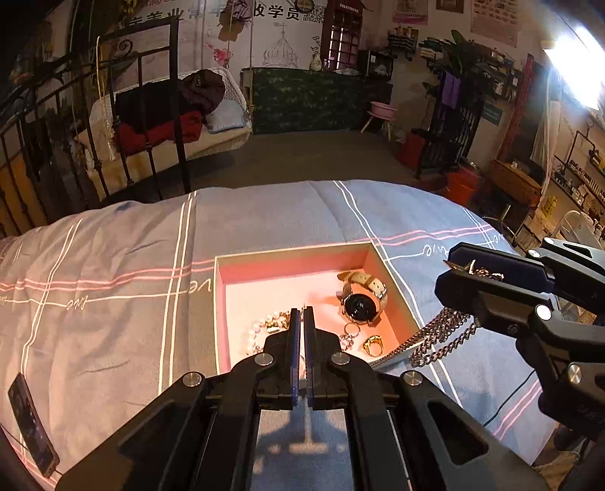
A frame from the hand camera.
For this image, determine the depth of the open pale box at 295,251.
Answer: 0.275 metres
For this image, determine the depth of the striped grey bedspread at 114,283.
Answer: 0.271 metres
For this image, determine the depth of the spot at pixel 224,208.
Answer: 0.398 metres
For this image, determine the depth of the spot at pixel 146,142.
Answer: 0.639 metres
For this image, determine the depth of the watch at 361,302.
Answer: 0.274 metres
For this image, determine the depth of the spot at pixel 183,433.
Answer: 0.043 metres
